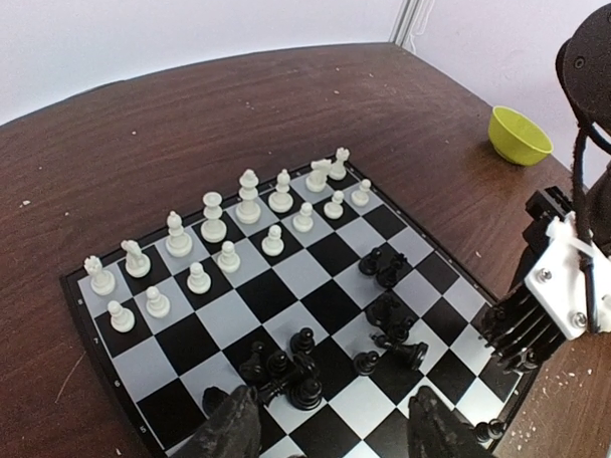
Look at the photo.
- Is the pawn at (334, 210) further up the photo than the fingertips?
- Yes
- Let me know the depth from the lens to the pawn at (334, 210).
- Approx. 11.0 in
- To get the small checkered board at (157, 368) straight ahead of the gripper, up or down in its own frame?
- Down
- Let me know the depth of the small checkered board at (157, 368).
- Approx. 6.8 in
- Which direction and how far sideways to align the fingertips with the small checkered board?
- Left by 4.2 in
